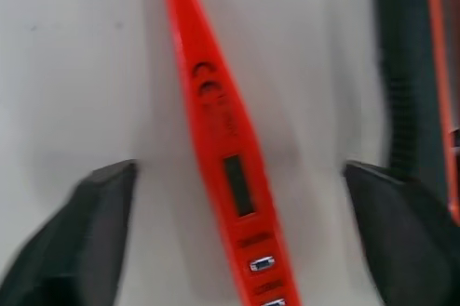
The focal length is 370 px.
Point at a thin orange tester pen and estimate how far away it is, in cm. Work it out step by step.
Location: (227, 162)
Endpoints: (191, 134), (248, 119)
Size in the image = sqrt((248 - 191)**2 + (134 - 119)**2) = 59 px
Actual size ~ 1.5 cm
Depth = focal length * actual size / size in the image = 370 * 1.5 / 59 = 9.4 cm
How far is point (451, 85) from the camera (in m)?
0.099
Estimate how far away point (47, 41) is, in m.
0.090
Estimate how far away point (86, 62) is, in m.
0.091
